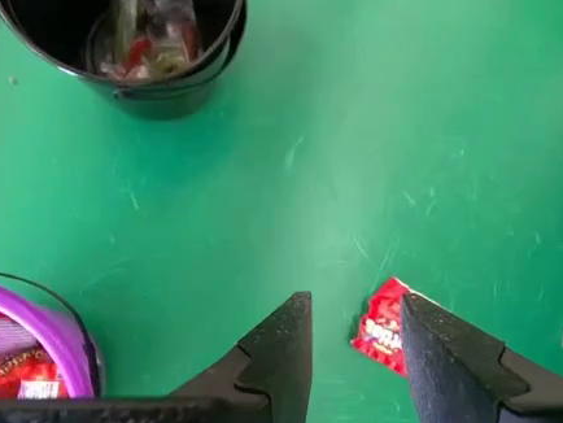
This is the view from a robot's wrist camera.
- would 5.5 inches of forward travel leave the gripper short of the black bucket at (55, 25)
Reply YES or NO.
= YES
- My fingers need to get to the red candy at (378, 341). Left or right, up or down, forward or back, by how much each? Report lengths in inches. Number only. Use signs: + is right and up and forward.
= 1.6, -6.3, 8.8
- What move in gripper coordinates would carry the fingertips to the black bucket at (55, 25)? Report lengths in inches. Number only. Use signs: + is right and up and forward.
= -8.0, 3.8, 9.4
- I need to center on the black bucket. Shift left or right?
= left
